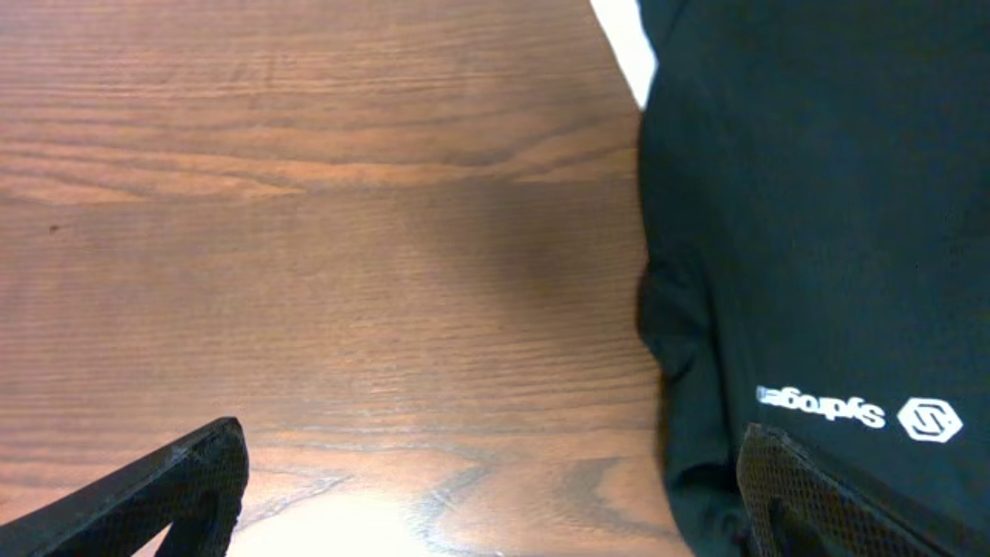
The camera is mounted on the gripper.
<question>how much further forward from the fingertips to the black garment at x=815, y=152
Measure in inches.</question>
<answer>Approx. 9.9 in.</answer>
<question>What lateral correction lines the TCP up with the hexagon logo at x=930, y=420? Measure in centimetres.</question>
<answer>From here, 24.3 cm to the right.</answer>
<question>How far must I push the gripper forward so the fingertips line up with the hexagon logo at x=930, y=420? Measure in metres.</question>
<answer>Still 0.148 m.</answer>
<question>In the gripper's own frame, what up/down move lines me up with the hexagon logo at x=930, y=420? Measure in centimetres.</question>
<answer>The gripper's vertical error to the hexagon logo at x=930, y=420, expressed in its own frame, is 11.6 cm down.</answer>
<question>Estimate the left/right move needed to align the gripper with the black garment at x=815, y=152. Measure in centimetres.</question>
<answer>For the black garment at x=815, y=152: 20.6 cm to the right.</answer>
